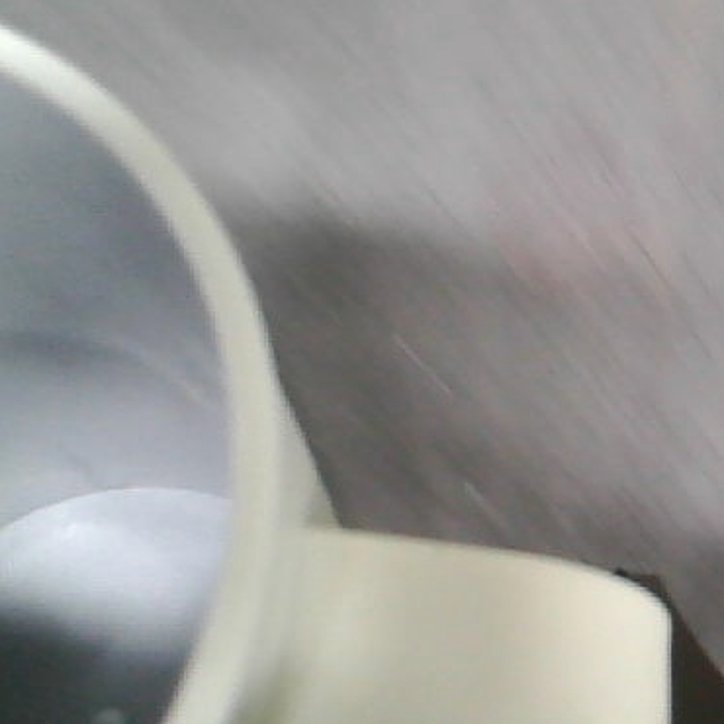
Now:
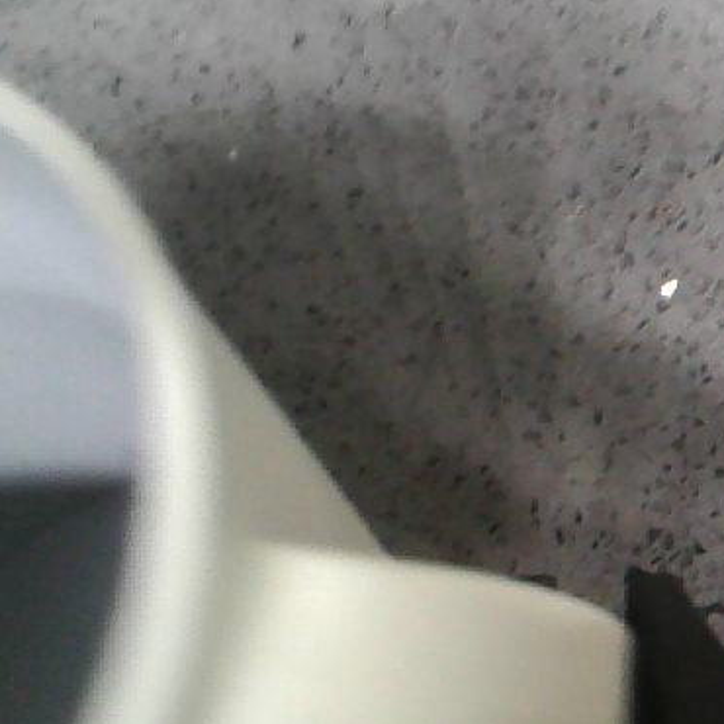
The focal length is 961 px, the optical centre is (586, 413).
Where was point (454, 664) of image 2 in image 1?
moved
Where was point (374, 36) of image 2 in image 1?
out of view
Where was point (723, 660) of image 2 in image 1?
on the gripper
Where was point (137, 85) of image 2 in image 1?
out of view
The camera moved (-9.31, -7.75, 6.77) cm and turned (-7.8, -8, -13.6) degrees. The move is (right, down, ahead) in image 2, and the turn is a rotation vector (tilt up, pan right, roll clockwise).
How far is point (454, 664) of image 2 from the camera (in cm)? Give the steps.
Match in image 1: it moved, so can't triangulate
Depth by eye ≈ 7.4 cm
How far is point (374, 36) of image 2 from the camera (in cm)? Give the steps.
Match in image 1: out of view, so can't triangulate
Depth by eye ≈ 19.7 cm
